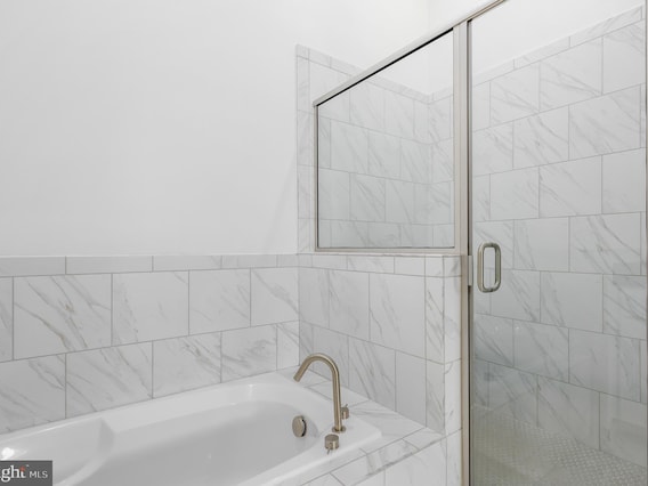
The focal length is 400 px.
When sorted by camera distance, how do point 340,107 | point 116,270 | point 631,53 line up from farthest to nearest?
point 340,107, point 116,270, point 631,53

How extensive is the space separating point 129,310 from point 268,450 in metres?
0.79

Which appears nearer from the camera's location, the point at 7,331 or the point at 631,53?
the point at 631,53

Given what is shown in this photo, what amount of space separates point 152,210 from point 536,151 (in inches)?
57.3

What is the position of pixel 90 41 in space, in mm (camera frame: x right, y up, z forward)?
(-898, 777, 1564)

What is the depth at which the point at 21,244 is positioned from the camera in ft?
4.72

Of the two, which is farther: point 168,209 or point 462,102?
point 168,209

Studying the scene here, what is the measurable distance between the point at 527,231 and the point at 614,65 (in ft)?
1.59

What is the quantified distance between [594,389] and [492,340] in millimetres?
311

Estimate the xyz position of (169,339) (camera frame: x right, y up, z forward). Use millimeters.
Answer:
(-652, -408, 1701)

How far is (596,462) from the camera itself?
1.05 m

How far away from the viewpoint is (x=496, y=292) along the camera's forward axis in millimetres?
1277

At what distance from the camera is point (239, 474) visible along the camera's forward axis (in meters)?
1.54

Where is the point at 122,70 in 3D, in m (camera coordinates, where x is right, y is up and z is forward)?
(-0.81, 0.70, 1.63)

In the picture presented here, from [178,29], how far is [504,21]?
1334 millimetres

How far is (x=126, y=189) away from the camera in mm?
1629

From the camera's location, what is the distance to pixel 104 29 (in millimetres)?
1590

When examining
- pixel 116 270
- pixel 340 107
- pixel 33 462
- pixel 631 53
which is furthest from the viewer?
pixel 340 107

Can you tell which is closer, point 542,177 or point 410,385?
point 542,177

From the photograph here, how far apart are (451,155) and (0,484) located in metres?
1.78

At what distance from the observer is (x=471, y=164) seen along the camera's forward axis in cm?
134

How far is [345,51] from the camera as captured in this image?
2261 millimetres

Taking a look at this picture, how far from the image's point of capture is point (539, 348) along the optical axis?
1.17 metres
